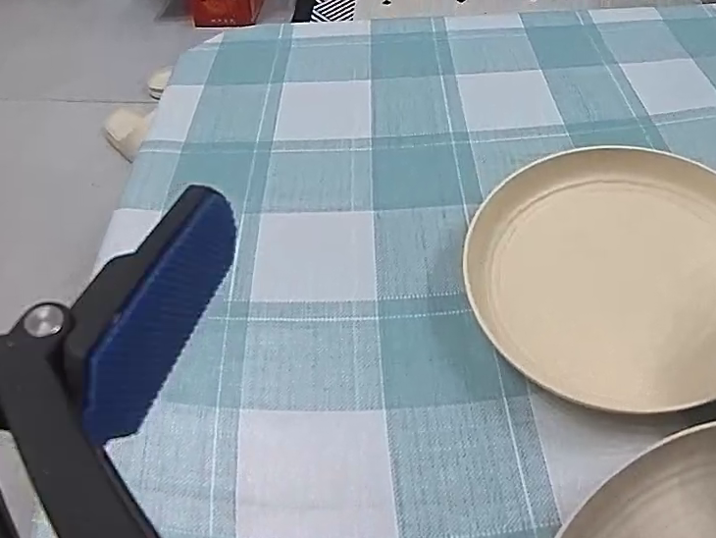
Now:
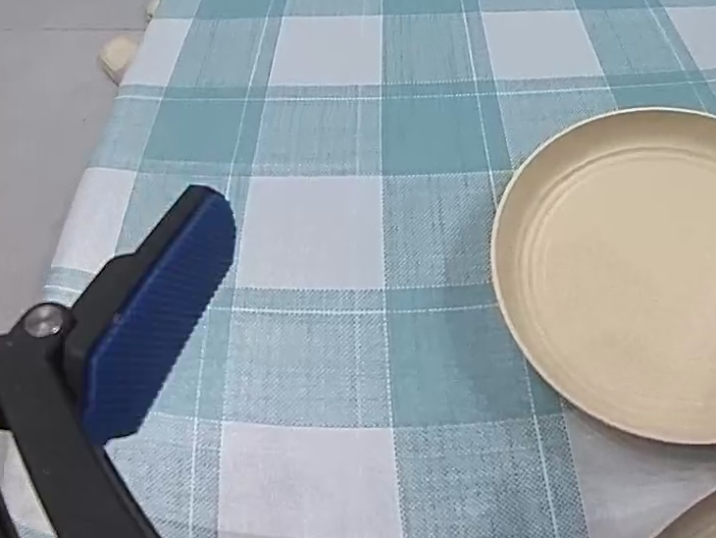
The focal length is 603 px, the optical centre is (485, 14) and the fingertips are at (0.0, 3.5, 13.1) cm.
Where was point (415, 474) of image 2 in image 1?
[404, 447]
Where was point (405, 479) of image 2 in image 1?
[396, 451]
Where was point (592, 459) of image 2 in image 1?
[556, 432]
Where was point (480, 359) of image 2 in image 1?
[459, 353]
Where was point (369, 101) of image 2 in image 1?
[361, 151]
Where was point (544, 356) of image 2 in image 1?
[512, 348]
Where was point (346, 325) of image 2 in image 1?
[345, 329]
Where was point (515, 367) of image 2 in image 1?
[488, 358]
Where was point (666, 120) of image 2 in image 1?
[618, 156]
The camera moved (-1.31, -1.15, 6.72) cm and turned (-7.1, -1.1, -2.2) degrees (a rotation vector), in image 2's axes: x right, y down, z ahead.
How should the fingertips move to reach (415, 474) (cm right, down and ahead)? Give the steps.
Match in image 1: (404, 447)
Lens distortion: too large to triangulate
Estimated depth ≈ 19.4 cm
Right of the camera ≈ -2.9 cm
Down from the camera ≈ 19.0 cm
From the fingertips = (right, down, depth) − fingertips = (-2.9, 19.0, 19.4) − (0.0, 3.5, 13.1) = (-2.9, 15.5, 6.3) cm
If I closed now, would that point be between the fingertips? no
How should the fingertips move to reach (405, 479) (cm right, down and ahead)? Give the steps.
Match in image 1: (396, 451)
Lens distortion: too large to triangulate
Estimated depth ≈ 19.1 cm
Right of the camera ≈ -3.3 cm
Down from the camera ≈ 19.0 cm
From the fingertips = (right, down, depth) − fingertips = (-3.3, 19.0, 19.1) − (0.0, 3.5, 13.1) = (-3.3, 15.5, 6.0) cm
If I closed now, would that point be between the fingertips? no
